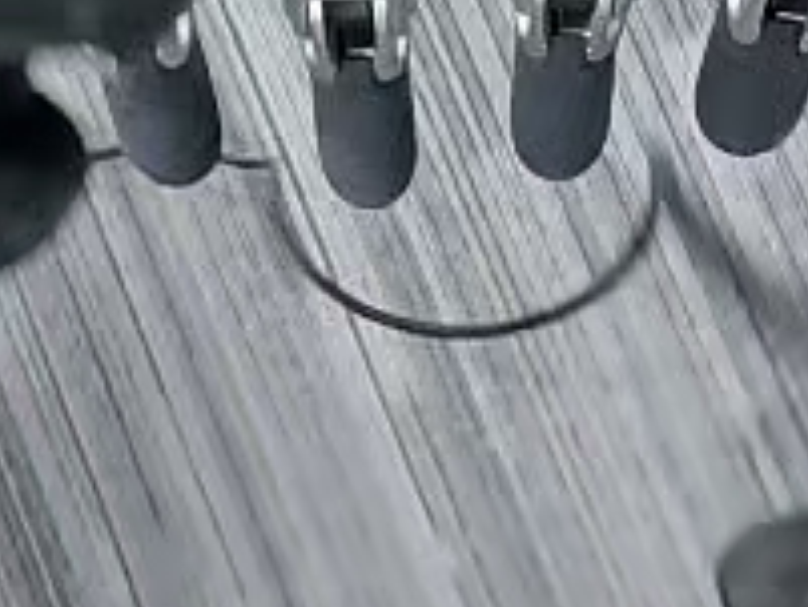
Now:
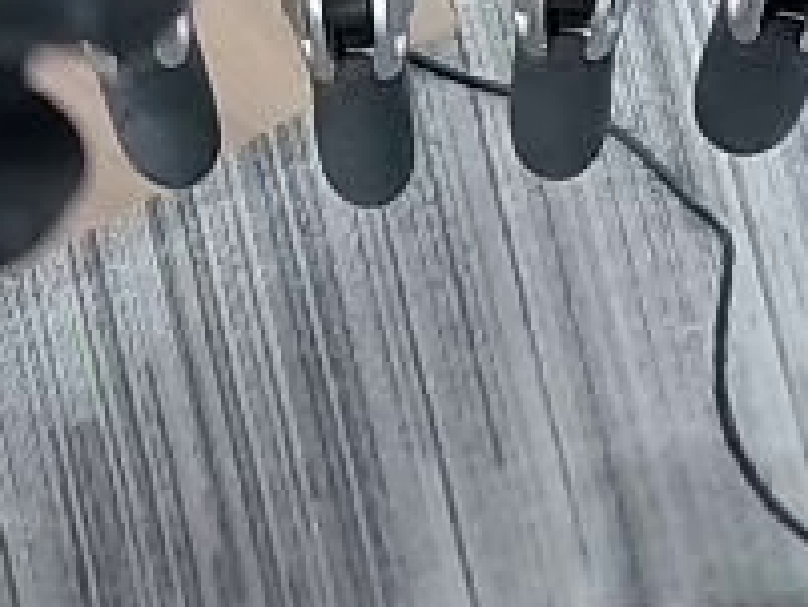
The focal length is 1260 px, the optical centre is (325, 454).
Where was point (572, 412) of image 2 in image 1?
[211, 458]
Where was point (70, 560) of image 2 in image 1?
out of view
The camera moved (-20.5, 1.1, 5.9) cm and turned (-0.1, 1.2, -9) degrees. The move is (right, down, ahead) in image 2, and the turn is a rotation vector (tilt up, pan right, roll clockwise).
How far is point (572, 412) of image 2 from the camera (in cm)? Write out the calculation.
In image 1: (211, 458)
Lens distortion: small
Without the rotation = (211, 458) rotated by (0.1, -1.2, 9) degrees = (185, 436)
Disparity in x = 185 - 572 = -387 px
Pixels from centre = 185 - 325 = -140 px
Depth = (focal length * move right - pixels from centre * move ahead) / disparity = (1260 * (-20.5) - (-140) * 5.9) / (-387) = (-25830 - (-826)) / (-387) = -25004 / (-387) = 64.6 cm
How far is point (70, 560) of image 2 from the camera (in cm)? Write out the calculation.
In image 1: out of view, so can't triangulate
Estimated depth ≈ 73.6 cm
